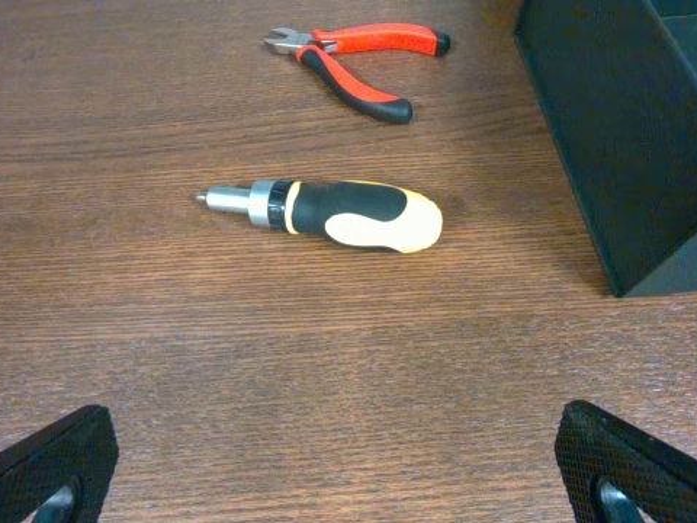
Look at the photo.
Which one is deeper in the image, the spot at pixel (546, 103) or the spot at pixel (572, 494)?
the spot at pixel (546, 103)
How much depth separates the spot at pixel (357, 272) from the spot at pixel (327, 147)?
around 3.7 centimeters
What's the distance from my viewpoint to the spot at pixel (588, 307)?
around 20.5 centimeters
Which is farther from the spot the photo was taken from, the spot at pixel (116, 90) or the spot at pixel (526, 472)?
the spot at pixel (116, 90)
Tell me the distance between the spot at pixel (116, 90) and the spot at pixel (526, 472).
around 29.7 centimeters
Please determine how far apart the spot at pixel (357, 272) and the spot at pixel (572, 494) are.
around 13.9 centimeters
